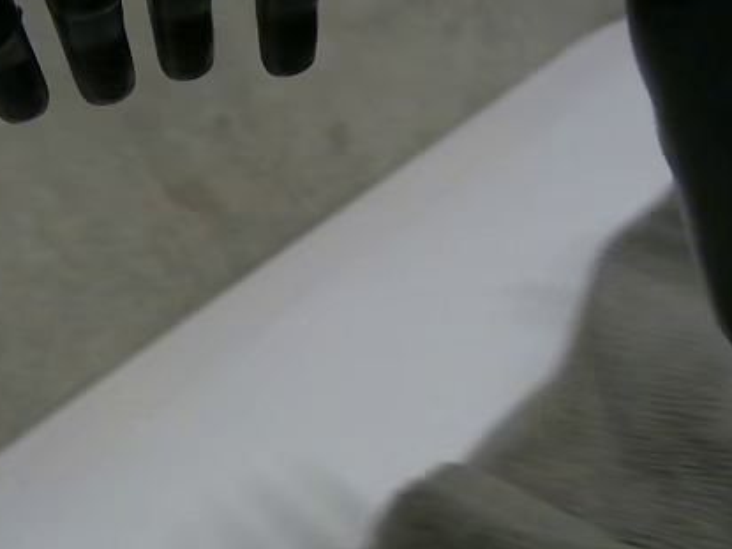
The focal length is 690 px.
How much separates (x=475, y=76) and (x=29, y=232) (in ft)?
1.82

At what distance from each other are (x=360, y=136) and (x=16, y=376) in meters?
0.45

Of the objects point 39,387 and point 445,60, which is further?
point 445,60

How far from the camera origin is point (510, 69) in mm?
908

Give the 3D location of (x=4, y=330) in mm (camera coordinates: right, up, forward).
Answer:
(-343, -53, 629)

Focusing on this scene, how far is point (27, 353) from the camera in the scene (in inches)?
25.23

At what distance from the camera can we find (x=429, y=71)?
2.776ft

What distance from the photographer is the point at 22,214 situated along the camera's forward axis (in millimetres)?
628

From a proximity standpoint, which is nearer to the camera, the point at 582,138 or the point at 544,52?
the point at 582,138

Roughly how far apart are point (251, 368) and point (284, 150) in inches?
12.01

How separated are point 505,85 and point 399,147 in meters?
0.18

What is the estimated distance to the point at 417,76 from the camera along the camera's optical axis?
838 millimetres

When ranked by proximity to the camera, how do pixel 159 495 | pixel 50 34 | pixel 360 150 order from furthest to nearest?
pixel 360 150, pixel 50 34, pixel 159 495

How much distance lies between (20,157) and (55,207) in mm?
54

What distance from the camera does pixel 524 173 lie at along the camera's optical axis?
0.64 m

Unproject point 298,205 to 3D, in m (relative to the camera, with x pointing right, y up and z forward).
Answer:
(-0.076, 0.077, 0.775)

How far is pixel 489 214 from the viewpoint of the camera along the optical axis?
0.59 meters

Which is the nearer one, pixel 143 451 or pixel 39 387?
pixel 143 451

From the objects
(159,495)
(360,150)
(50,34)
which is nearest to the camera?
(159,495)

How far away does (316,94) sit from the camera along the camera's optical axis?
0.77 m

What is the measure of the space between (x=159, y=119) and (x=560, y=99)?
1.396ft

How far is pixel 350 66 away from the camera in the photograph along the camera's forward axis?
0.79 m

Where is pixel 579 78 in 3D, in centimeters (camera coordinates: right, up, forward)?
(24.0, 22.2, 81.2)
